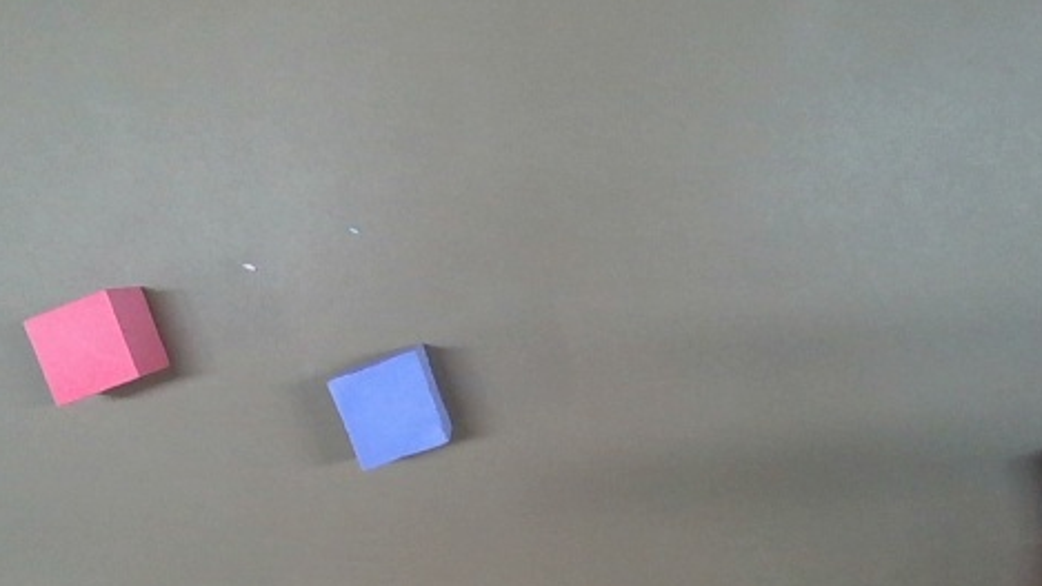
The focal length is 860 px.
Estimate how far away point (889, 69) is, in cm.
55.0
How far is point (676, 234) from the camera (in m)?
0.57
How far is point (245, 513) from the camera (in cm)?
61.8
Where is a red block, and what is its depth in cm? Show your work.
Position in the image: (96, 342)
Edges: (41, 365), (155, 322)
Apparent size = sqrt((155 - 41)^2 + (365 - 322)^2) = 122 px
Physical size ≈ 7.9 cm
Distance = focal length * physical size / apparent size = 860 * 7.9 / 122 = 55.7 cm
